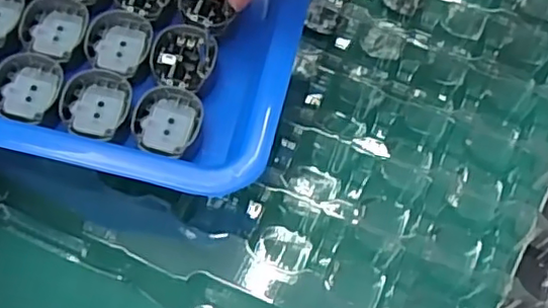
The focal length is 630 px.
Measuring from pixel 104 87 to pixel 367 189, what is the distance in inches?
4.57

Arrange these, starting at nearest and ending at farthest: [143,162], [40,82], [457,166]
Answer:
[143,162] → [40,82] → [457,166]

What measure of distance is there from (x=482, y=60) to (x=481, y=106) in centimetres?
2.5

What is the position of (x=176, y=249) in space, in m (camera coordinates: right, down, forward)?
(-0.039, 0.039, 0.253)

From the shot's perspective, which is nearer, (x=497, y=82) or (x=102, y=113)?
(x=102, y=113)

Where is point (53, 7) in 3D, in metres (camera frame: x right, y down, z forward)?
(-0.089, -0.059, 0.257)

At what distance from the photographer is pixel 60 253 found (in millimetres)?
249

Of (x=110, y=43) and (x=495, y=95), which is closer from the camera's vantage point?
(x=110, y=43)

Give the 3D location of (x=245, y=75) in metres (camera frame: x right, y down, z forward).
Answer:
(-0.011, -0.031, 0.252)

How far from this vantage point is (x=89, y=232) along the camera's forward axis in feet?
0.831

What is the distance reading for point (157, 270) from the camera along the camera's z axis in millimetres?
249

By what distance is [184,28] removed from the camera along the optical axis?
253mm

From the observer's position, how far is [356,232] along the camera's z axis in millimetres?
257

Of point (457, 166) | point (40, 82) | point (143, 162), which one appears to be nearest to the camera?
point (143, 162)

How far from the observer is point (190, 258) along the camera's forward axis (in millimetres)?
251

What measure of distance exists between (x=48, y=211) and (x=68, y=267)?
2.5 cm

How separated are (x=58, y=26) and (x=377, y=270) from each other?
0.161 m

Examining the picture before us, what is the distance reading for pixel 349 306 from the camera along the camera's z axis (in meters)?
0.243

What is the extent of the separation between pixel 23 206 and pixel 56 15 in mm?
78

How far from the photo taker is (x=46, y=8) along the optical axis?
0.841 ft

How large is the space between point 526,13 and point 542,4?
0.044 feet

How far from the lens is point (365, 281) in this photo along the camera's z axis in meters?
0.249
